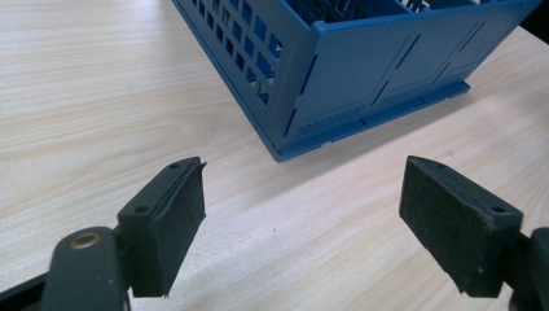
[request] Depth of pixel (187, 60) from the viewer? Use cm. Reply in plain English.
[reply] Along the camera's viewing axis, pixel (187, 60) is 23.2 centimeters out.
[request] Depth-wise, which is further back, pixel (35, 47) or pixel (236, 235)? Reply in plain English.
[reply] Between pixel (35, 47) and pixel (236, 235), the object deeper in the scene is pixel (35, 47).
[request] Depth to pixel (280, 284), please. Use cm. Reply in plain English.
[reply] The z-distance from the camera to pixel (280, 284) is 14.7 centimeters.
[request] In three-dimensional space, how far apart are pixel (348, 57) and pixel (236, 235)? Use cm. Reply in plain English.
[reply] In the real scene, pixel (348, 57) and pixel (236, 235) are separated by 11.4 centimeters, point to point.
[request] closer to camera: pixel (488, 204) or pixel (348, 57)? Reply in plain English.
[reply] Pixel (488, 204) and pixel (348, 57) differ in depth, and the closer of them is pixel (488, 204).
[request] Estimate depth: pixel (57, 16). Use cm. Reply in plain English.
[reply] Seen from the camera, pixel (57, 16) lies at a depth of 22.7 centimeters.
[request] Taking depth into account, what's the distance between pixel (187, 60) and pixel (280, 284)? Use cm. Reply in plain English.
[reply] Measured in 3D, the distance from pixel (187, 60) to pixel (280, 284) is 18.5 centimeters.
